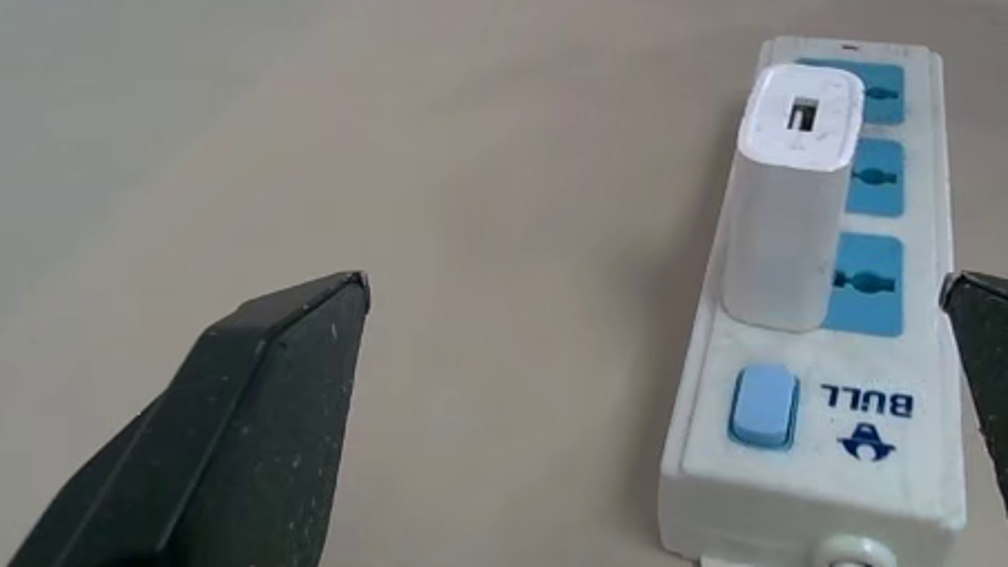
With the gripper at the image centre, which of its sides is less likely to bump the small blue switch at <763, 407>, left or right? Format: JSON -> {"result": "left"}
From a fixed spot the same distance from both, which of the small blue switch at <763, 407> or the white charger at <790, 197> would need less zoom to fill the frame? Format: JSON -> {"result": "the white charger"}
